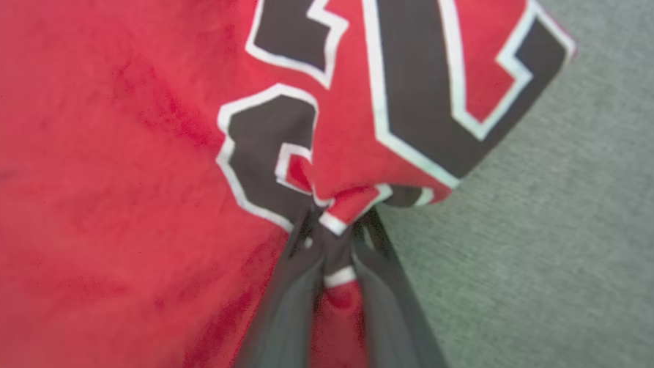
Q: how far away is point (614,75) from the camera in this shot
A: It's about 116 mm away.
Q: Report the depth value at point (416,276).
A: That's 118 mm.
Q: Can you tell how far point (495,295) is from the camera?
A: About 117 mm from the camera.
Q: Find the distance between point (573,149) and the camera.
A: It's 115 mm away.
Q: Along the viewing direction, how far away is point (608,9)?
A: 118 mm.
